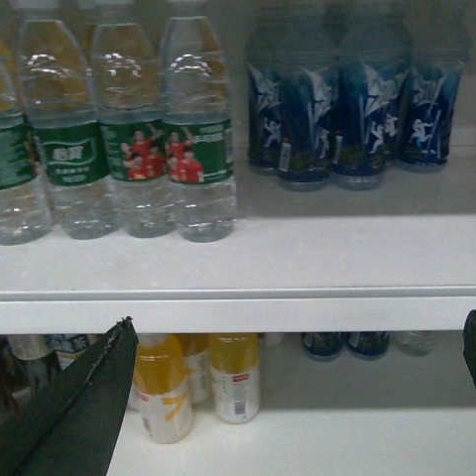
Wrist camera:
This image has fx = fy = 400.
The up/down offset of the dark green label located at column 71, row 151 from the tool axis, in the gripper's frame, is 3.8 cm down.
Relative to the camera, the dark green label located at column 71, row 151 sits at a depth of 36.5 cm.
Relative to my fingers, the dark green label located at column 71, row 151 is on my left.
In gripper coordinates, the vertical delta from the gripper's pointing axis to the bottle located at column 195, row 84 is 1.9 cm up.
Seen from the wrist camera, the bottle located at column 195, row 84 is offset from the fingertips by 6.0 cm to the left.
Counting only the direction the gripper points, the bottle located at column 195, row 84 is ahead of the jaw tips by 28.2 cm.
